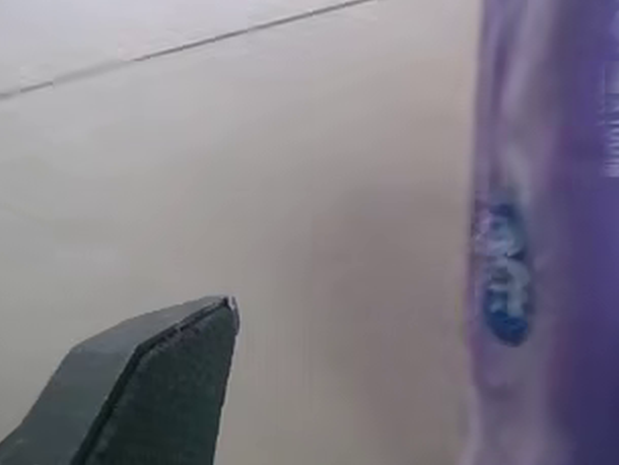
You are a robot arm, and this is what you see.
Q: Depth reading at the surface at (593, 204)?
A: about 10.8 centimeters
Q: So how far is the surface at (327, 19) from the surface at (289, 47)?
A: about 3.0 centimeters
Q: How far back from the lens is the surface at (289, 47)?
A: about 29.6 centimeters
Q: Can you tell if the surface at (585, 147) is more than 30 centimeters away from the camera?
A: no
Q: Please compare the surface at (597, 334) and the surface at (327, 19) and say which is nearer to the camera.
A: the surface at (597, 334)
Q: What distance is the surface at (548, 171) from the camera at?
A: about 11.4 centimeters
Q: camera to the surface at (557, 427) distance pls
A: about 11.2 centimeters
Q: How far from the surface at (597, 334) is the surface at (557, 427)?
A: about 1.5 centimeters
